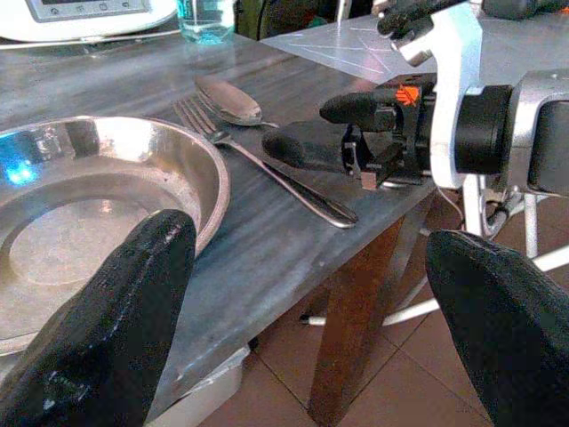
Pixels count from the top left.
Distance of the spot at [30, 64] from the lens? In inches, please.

15.8 inches

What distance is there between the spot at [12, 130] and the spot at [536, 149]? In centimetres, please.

28.3 centimetres

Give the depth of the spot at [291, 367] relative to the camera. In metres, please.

0.906 metres

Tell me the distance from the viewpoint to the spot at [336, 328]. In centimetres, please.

50.9 centimetres

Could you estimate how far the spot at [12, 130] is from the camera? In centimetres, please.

21.6 centimetres

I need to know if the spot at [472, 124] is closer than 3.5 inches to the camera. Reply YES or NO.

NO

